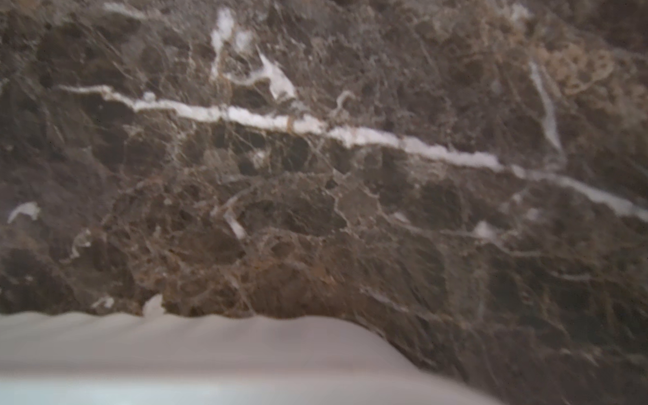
What margin of depth does the spot at [588, 122] have over the spot at [17, 211]? Give it in inches.
=> 0.9
what depth is the spot at [573, 249] at
Give it in inches.
=> 4.4
Range to the spot at [448, 56]? Give it in inches.
=> 4.5
how far is the spot at [17, 211] from the spot at [581, 318] in real life
Give it in inches.
=> 8.5
Distance between the spot at [588, 122] and the spot at [573, 249] please
Give it in inches.
=> 1.8
Work out how far the spot at [12, 152] is from the camera's viewpoint. Give it in inches.
=> 3.8
